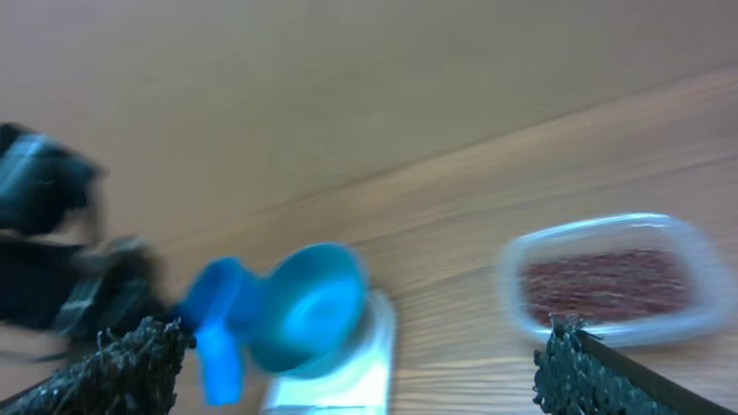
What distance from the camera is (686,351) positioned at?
1.055 feet

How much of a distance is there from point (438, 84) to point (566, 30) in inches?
7.30

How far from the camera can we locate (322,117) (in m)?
0.651

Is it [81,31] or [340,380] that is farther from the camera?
[81,31]

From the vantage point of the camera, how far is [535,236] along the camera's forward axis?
385 mm

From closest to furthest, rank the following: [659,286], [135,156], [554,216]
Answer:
[659,286], [554,216], [135,156]

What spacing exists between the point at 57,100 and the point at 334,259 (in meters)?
0.633

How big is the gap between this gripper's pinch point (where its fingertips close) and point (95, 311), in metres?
0.281

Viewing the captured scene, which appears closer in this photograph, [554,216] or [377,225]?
[554,216]

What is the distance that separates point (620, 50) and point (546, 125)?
136 millimetres

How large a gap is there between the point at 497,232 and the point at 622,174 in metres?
0.168

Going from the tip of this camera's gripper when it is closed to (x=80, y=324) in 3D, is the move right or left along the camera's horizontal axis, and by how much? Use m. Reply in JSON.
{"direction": "left", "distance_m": 0.212}

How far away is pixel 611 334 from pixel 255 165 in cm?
64.5

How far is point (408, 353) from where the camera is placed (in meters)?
0.443

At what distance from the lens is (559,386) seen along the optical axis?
3.51 inches

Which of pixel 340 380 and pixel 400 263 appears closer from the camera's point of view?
pixel 340 380

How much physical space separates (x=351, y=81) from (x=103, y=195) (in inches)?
26.72

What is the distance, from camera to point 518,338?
15.58 inches

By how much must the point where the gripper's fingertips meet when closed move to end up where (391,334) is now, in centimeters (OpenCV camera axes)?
(3.1, 12.2, 35.7)

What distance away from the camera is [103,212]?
922mm

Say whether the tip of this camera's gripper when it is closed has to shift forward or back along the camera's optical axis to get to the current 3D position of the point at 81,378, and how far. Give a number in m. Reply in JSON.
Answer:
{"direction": "back", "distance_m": 0.031}

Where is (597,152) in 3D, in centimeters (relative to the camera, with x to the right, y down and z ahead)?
(31.8, -7.2, 50.9)

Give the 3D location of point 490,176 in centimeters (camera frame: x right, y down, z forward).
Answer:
(19.2, -4.4, 57.5)

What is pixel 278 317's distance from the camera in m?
0.495

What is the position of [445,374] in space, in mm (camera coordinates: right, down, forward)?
(87, 184, 407)

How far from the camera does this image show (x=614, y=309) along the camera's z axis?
332 mm

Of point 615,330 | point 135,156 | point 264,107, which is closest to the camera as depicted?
point 615,330
